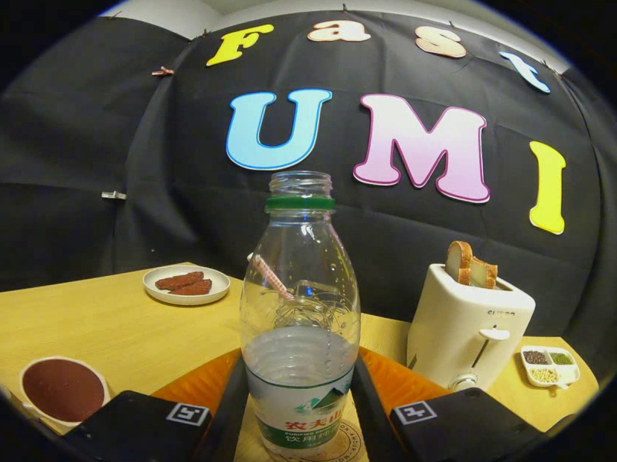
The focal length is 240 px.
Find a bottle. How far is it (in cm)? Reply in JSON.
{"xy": [300, 312], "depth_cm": 9.9}
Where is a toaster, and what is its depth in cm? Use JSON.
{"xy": [469, 323], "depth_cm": 18.1}
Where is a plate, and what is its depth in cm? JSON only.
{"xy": [167, 271], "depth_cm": 55.8}
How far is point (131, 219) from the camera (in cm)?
79.2
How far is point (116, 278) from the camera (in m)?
0.503
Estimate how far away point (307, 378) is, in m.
0.097
